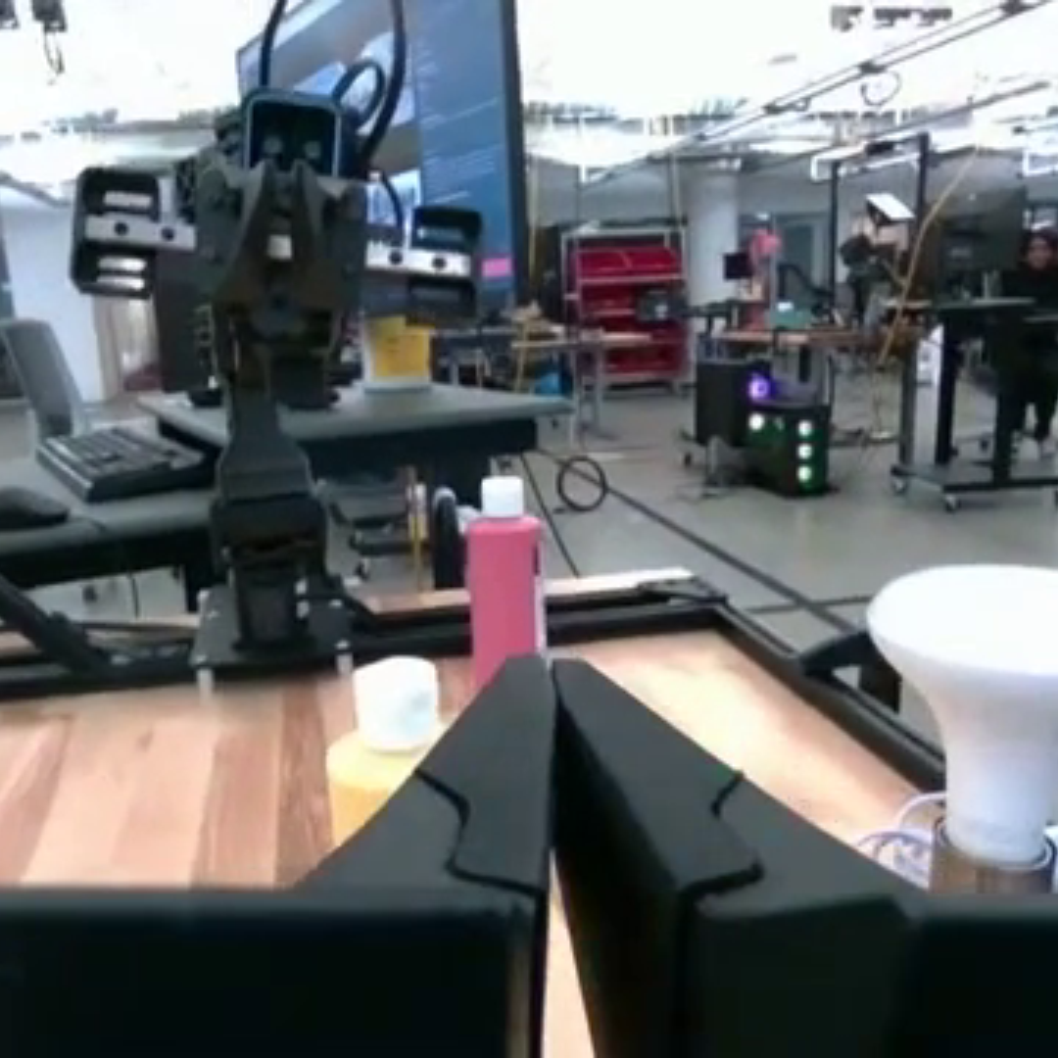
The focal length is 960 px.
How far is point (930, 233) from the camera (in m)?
4.419
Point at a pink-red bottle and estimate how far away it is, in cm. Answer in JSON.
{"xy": [501, 533], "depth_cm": 61.6}
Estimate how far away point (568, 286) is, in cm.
545.1
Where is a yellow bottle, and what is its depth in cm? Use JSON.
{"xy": [377, 753], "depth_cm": 31.0}
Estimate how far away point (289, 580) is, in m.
0.751
